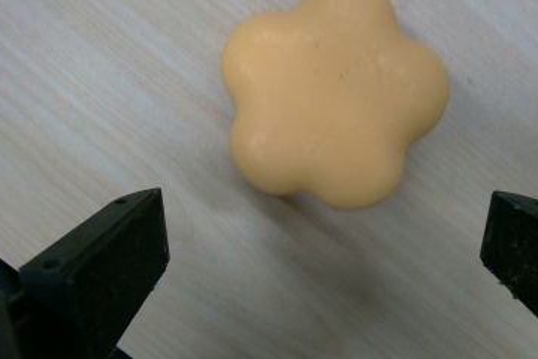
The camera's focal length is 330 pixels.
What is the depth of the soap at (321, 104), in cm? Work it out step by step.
Actual size ≈ 6.1 cm
Edge pixels: (235, 104), (446, 104)
Size in the image = 446 - 235 = 211 px
Distance from the camera = focal length * actual size / size in the image = 330 * 6.1 / 211 = 9.5 cm
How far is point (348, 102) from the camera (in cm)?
9.0
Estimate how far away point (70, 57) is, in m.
0.126
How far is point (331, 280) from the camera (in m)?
0.132
